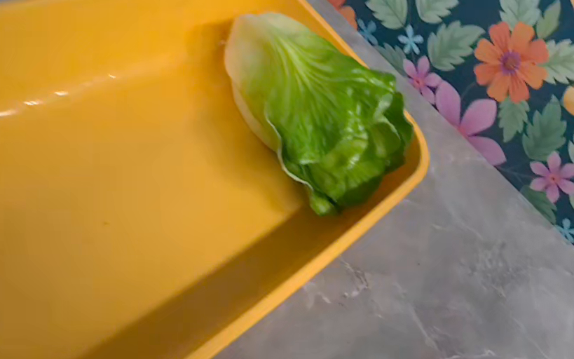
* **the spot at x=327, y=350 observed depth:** 35.0 cm
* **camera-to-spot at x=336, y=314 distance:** 37.0 cm
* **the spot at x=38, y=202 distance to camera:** 35.2 cm
